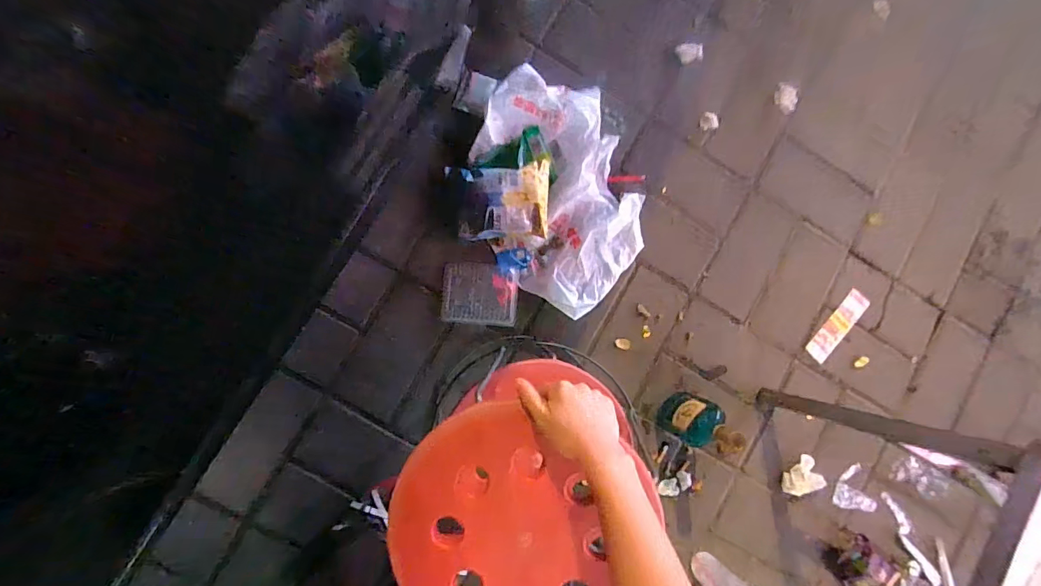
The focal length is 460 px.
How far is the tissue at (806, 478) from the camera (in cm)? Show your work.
Edge pixels: (783, 493), (819, 473)
True span: about 8.1 cm
Apparent span = sqrt((819 - 783)^2 + (493 - 473)^2) = 41 px
Depth = focal length * true span / apparent span = 460 * 8.1 / 41 = 90.9 cm
